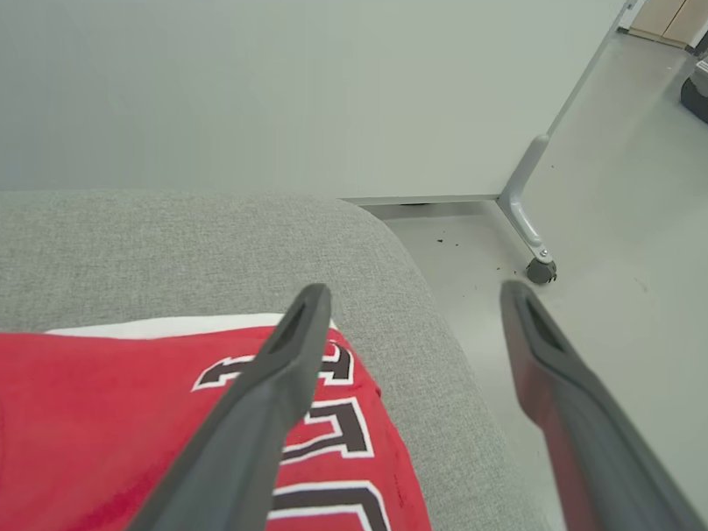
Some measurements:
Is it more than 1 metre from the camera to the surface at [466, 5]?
no
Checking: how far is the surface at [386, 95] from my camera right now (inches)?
24.7 inches
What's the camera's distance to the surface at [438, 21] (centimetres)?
56.6 centimetres
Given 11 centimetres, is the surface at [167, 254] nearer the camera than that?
no
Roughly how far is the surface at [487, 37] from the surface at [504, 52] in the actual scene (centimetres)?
4.6 centimetres
